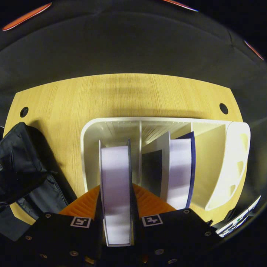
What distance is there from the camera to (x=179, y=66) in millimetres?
323

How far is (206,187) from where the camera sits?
0.682 ft

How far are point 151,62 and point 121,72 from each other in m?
0.122

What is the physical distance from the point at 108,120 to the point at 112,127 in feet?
0.093

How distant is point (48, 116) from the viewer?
1.104ft

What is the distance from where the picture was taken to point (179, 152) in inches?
4.51

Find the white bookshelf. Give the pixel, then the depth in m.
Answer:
(112, 124), 0.169 m

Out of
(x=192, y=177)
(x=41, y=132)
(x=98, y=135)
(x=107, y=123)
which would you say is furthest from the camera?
(x=41, y=132)

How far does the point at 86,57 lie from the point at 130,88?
186mm

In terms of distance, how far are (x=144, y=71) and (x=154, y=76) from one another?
0.151 feet

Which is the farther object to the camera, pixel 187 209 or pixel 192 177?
pixel 192 177

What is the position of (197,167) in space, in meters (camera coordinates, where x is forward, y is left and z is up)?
(0.266, -0.171, -0.097)

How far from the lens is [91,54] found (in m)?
0.247

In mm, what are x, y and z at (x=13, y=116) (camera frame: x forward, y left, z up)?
(328, 544, 96)

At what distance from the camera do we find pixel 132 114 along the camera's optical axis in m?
0.359

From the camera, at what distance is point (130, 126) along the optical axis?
18.3 cm

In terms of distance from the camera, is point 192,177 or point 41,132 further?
point 41,132

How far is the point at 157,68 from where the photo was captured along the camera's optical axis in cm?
34.4
